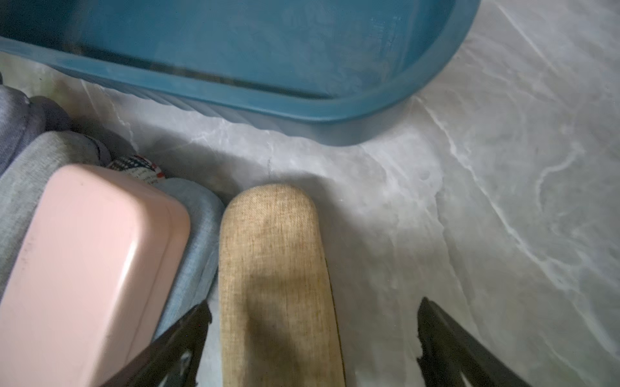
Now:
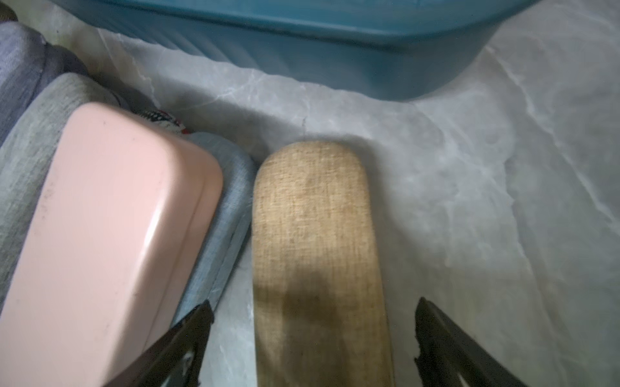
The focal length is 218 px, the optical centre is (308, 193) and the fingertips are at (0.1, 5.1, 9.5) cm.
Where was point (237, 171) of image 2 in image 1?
[205, 214]
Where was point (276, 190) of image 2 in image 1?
[238, 230]
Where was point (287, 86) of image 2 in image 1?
[253, 130]
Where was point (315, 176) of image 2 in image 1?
[271, 217]
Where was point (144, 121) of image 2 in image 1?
[119, 178]
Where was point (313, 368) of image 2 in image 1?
out of view
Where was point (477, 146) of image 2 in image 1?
[413, 182]
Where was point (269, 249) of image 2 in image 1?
[232, 284]
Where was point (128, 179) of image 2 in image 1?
[102, 234]
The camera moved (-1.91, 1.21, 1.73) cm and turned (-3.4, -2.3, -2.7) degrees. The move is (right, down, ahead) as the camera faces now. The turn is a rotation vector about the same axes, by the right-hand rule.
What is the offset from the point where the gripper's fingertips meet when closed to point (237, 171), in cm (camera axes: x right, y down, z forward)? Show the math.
In image 1: (205, 214)
Lens distortion: small, but non-square pixels can throw off triangulation
Estimated depth ~ 11.6 cm
Right of the camera = (x - centre x) * depth / focal length = (237 - 308) * 11.6 / 218 = -3.8 cm
Down from the camera = (y - centre y) * depth / focal length = (171 - 193) * 11.6 / 218 = -1.2 cm
From the fingertips = (right, down, depth) - fingertips = (-3.8, -1.2, 11.6) - (0.1, 5.1, 9.5) = (-3.9, -6.3, 2.1) cm
Between the fingers? no
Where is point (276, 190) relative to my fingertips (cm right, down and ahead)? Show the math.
In image 1: (238, 230)
Lens distortion: small
With the camera's turn undone = (238, 230) rotated by (3.4, 2.3, 2.7) degrees = (247, 213)
Parallax in x = 247 - 276 = -29 px
Pixels from centre = 247 - 308 = -61 px
Depth = (focal length * move right - pixels from centre * move ahead) / parallax = (218 * (-1.91) - (-61) * 1.73) / (-29) = (-416.38 - (-105.53)) / (-29) = -310.85 / (-29) = 10.7 cm
Right of the camera = (x - centre x) * depth / focal length = (276 - 308) * 10.7 / 218 = -1.6 cm
Down from the camera = (y - centre y) * depth / focal length = (190 - 193) * 10.7 / 218 = -0.1 cm
From the fingertips = (right, down, depth) - fingertips = (-1.6, -0.1, 10.7) - (0.1, 5.1, 9.5) = (-1.7, -5.2, 1.2) cm
Between the fingers? no
